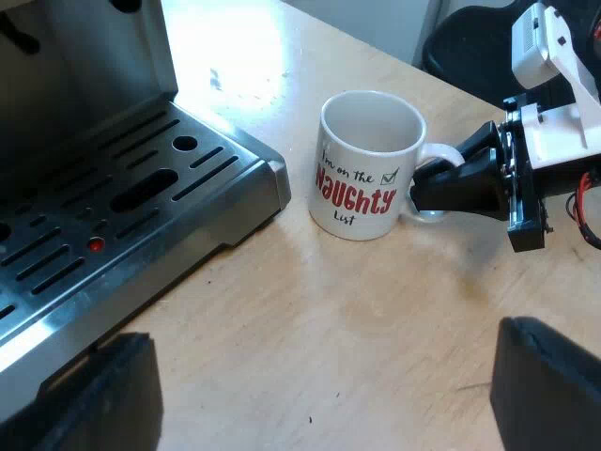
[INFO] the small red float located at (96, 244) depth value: 0.369 meters
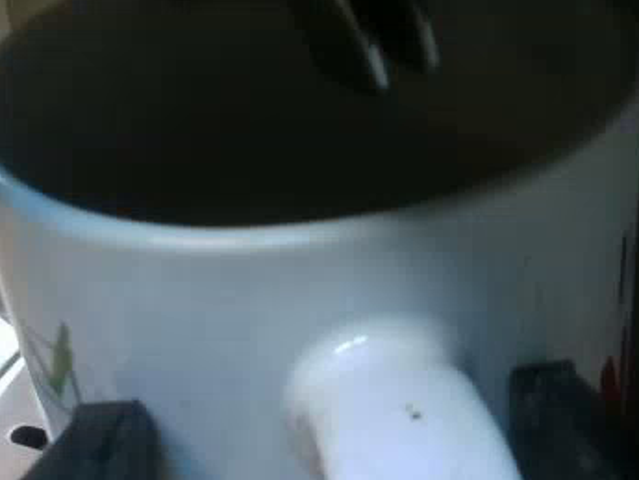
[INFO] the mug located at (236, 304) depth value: 0.111 meters
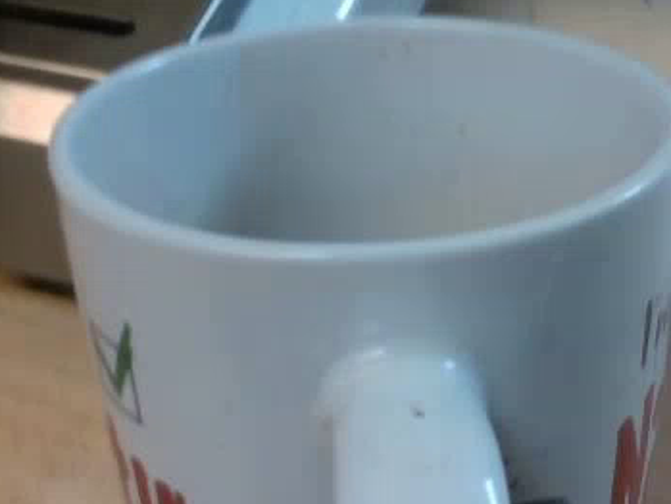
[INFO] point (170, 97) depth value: 0.178 meters
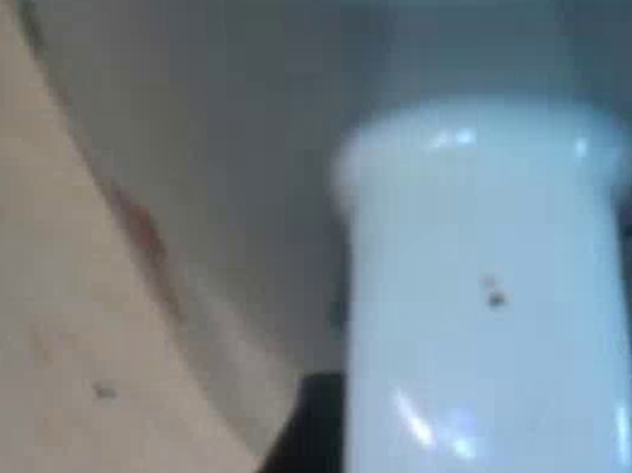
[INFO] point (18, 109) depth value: 0.328 meters
